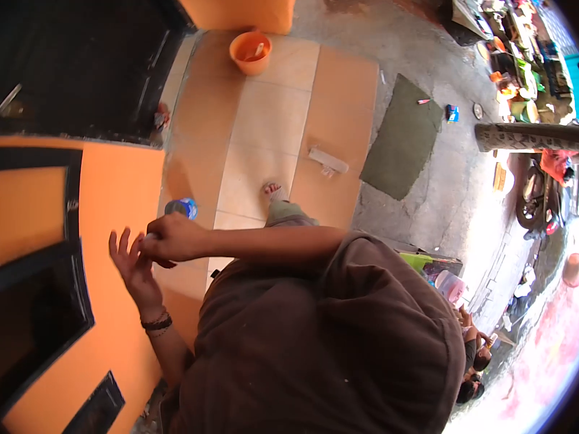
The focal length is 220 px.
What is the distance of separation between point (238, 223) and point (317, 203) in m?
0.47

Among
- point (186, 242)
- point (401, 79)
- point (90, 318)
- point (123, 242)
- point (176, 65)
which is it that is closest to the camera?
point (186, 242)

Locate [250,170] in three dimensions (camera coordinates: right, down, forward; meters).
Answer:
(-0.215, -0.259, 1.224)

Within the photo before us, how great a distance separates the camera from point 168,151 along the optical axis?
1.18 meters

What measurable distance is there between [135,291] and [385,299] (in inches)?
13.67

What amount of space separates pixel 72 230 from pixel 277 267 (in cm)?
77.8

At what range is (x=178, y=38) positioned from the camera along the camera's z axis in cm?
93.0

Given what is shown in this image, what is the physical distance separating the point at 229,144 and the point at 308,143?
0.45 meters

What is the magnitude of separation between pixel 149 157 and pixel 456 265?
1756 millimetres

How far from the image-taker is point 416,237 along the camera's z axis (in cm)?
138.4

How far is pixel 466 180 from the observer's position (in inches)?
54.80

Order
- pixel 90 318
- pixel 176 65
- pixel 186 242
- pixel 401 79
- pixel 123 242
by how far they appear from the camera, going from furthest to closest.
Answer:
pixel 401 79
pixel 176 65
pixel 90 318
pixel 123 242
pixel 186 242

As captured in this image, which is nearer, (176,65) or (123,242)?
(123,242)

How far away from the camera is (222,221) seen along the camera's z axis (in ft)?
4.17

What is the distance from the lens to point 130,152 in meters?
0.78

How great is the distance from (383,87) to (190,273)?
1.73 metres

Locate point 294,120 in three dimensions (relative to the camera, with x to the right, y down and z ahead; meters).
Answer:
(0.032, -0.549, 1.187)

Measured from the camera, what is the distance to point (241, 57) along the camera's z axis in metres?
0.98

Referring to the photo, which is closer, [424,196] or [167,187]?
[167,187]

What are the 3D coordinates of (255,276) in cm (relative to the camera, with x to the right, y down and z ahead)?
(-4.9, 8.6, 31.5)

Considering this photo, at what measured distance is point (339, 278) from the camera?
9.95 inches

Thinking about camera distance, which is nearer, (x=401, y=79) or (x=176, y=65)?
(x=176, y=65)

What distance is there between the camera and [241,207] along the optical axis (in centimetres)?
125.9
